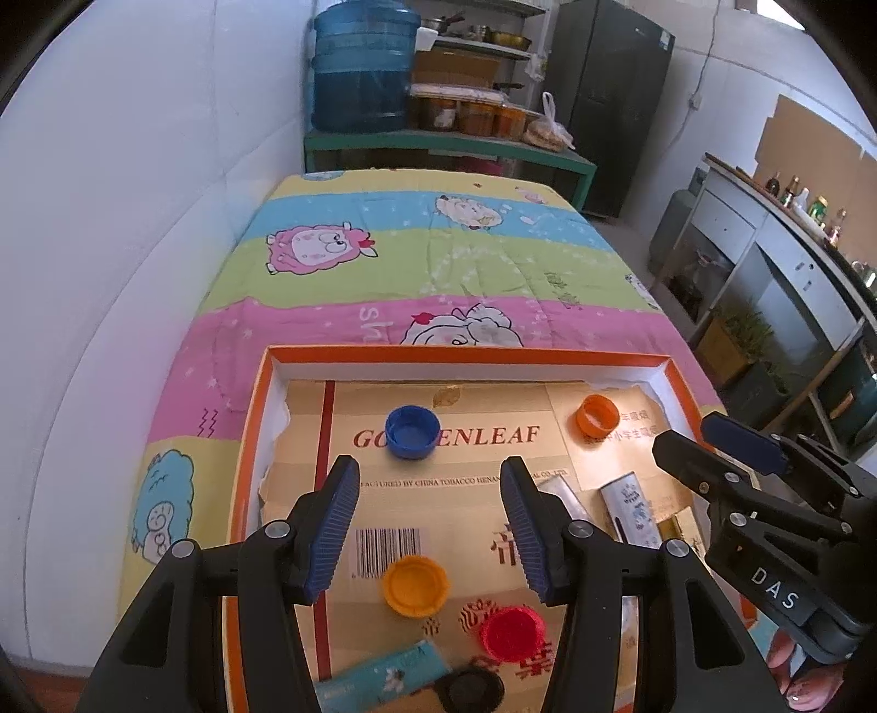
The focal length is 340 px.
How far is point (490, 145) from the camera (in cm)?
73.0
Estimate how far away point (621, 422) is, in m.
0.222
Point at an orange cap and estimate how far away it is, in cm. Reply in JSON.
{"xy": [598, 417], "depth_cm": 21.9}
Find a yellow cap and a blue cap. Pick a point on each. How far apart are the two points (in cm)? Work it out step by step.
Yellow cap: pixel (415, 583), depth ≈ 13.7 cm
Blue cap: pixel (412, 429), depth ≈ 19.5 cm
Difference in the image plane ≈ 6.5 cm
Depth difference = 19.5 - 13.7 = 5.8 cm
Distance = sqrt(difference in the image plane^2 + depth difference^2) = sqrt(6.5^2 + 5.8^2) = 8.7 cm
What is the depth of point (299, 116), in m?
0.559
